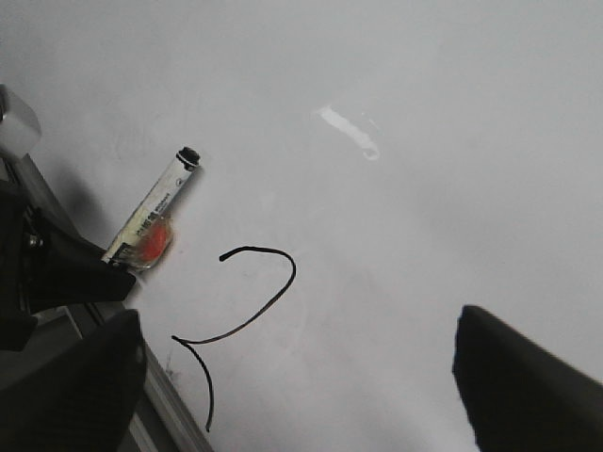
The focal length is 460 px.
depth from camera for pixel (186,347)
Use a full sentence. The camera is separated from pixel (186,347) by 32.5 centimeters.
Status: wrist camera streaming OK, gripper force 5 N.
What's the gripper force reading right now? The gripper force is 5 N.
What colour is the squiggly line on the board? It's black.
Compute the norm of the vector from the marker at pixel (155,212) to pixel (377,19). Use a full sentence. Measured in 3D, the distance from the marker at pixel (155,212) to pixel (377,19) is 19.5 centimeters.
Pixel (307,434) — depth? Use a full sentence. Pixel (307,434) is at a depth of 26.9 centimeters.
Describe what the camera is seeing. A black gripper is holding a marker near a whitish surface that has a curvy dark line on it and a metallic edge at the lower left.
Work out whether the marker at pixel (155,212) or pixel (377,19) is the more distant one. Use a full sentence. Measured from the camera, the farther of the marker at pixel (155,212) and pixel (377,19) is the marker at pixel (155,212).
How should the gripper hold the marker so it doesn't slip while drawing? Grip it firmly around the barrel, keeping the tip clear, and press only lightly on the surface.
